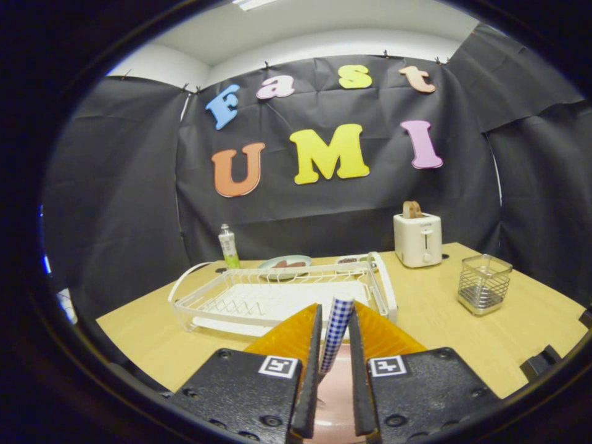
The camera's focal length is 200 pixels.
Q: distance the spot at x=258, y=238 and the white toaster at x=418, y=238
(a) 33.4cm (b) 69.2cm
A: (b)
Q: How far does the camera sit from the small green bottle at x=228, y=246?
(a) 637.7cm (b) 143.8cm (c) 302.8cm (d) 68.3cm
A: (d)
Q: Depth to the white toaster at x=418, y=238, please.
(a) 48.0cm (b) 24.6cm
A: (a)
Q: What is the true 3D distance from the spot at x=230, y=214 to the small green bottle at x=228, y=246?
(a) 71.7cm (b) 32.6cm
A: (b)
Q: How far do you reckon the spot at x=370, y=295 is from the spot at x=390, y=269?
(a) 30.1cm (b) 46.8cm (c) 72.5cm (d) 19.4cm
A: (d)
